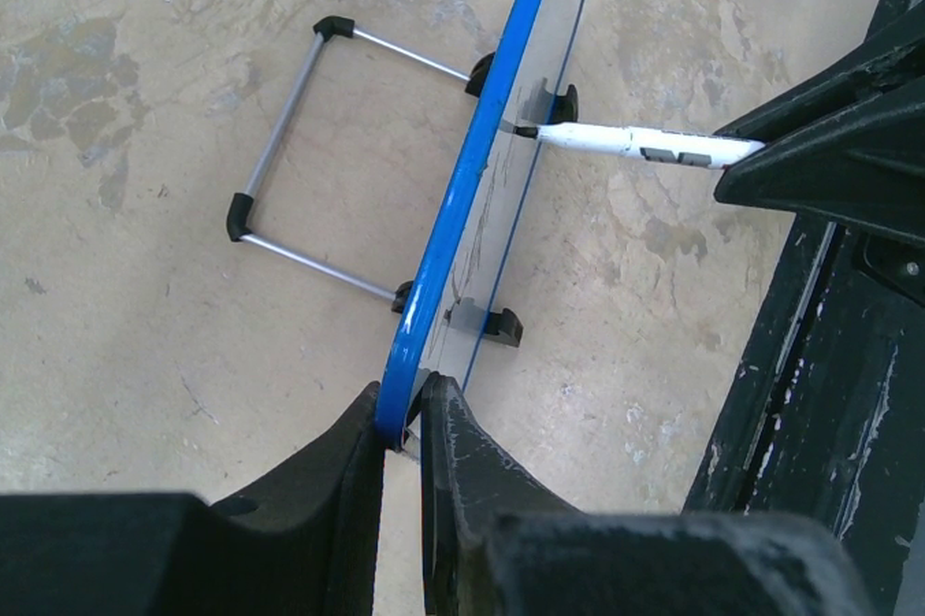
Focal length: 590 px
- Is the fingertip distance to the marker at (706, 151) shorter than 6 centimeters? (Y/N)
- N
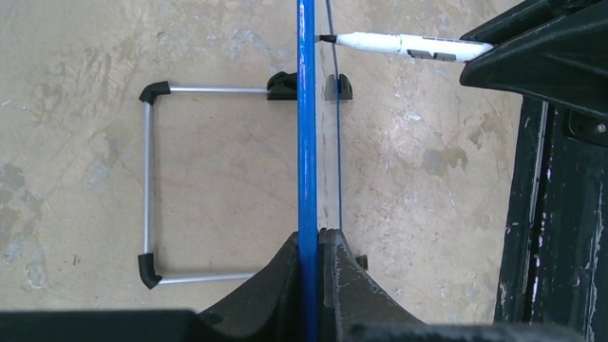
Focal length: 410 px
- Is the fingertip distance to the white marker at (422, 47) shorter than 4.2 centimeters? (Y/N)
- N
